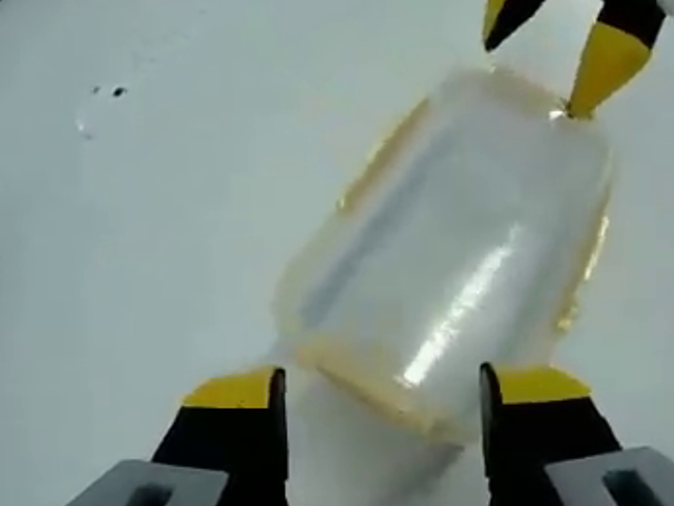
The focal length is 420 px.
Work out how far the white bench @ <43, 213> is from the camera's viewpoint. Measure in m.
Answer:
0.281
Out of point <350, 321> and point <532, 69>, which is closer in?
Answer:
point <350, 321>
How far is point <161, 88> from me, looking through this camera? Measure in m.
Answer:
0.321
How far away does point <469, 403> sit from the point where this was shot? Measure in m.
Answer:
0.206
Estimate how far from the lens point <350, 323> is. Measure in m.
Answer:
0.230
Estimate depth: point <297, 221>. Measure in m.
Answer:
0.258
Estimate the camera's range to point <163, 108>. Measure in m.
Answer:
0.311
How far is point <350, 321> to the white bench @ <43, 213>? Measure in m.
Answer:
0.263
